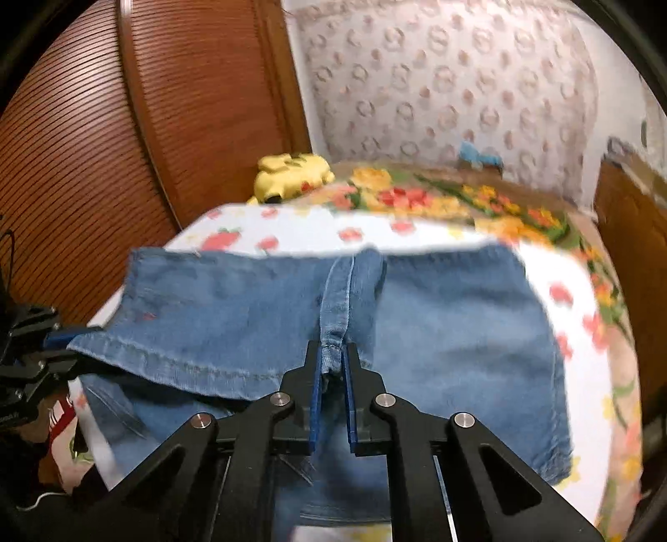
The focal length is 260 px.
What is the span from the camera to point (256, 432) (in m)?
0.065

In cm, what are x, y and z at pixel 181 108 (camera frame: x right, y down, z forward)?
(-51.4, -61.5, 64.5)

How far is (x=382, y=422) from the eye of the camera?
0.249 ft

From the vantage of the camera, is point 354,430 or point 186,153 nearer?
point 354,430

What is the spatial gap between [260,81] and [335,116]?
103.5cm

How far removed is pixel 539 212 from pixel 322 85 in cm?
174.8

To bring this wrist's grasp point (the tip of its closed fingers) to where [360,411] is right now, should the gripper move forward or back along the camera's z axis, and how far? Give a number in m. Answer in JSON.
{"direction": "back", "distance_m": 0.050}

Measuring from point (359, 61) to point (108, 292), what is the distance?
200.6 centimetres

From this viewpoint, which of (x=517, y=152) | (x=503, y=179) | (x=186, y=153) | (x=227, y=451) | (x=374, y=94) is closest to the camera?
(x=227, y=451)

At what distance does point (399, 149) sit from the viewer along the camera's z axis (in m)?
1.721

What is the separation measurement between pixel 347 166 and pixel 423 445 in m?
1.416

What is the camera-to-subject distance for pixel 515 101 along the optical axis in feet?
3.455

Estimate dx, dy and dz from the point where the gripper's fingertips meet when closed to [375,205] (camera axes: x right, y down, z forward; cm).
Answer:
(17.0, -34.3, 82.5)

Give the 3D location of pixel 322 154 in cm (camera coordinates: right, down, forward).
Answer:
(-6.7, -113.1, 204.7)

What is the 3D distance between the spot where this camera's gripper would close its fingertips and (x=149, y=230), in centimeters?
85.9

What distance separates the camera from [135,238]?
668mm

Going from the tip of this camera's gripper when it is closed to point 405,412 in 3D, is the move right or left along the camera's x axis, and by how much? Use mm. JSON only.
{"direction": "right", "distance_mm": 24}

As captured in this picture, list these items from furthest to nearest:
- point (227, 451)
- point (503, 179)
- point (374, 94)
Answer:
point (374, 94), point (503, 179), point (227, 451)

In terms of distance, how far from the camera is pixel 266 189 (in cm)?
97.2

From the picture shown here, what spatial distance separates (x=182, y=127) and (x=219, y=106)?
0.189m

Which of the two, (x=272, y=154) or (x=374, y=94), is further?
(x=374, y=94)

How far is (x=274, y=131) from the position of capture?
3.499ft

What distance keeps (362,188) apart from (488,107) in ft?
3.871

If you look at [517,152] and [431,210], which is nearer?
[431,210]

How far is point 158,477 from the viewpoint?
0.044 metres

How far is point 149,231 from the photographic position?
0.711m

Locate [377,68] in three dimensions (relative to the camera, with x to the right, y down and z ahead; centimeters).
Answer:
(32.9, -152.7, 135.3)
